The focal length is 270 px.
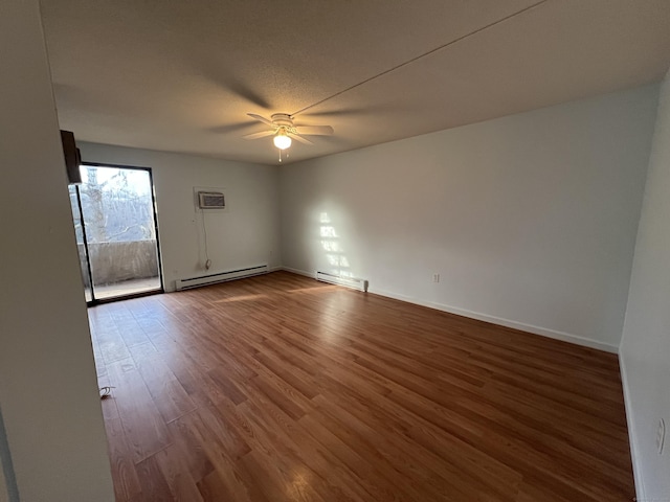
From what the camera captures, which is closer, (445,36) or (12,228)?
(12,228)

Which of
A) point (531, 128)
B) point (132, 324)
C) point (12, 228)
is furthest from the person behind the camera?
point (132, 324)

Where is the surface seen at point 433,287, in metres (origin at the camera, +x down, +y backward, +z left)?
(0.50, -3.73, -1.38)

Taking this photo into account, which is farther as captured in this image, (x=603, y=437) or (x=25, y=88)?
(x=603, y=437)

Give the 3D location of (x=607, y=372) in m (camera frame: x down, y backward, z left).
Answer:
(1.02, -2.25, -2.29)

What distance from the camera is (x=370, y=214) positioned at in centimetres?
436

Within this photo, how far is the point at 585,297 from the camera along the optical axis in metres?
2.61

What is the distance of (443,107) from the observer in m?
2.61

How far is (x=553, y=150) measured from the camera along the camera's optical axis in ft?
8.71

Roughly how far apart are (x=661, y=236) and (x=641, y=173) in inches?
44.8

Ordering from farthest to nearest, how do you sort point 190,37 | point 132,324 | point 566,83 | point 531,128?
point 132,324, point 531,128, point 566,83, point 190,37

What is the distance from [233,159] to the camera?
5.21m

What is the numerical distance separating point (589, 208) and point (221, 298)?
15.5 feet

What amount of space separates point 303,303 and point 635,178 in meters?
3.78

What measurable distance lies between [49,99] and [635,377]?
9.74 ft

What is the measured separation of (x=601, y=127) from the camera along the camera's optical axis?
2.41 m

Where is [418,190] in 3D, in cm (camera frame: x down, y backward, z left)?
(-84, -373, -116)

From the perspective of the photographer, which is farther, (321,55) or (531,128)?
(531,128)

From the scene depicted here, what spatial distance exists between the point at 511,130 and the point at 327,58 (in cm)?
224

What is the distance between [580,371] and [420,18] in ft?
9.55

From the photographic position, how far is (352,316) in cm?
352

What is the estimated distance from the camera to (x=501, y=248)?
3.08 metres

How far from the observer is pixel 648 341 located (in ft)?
5.11
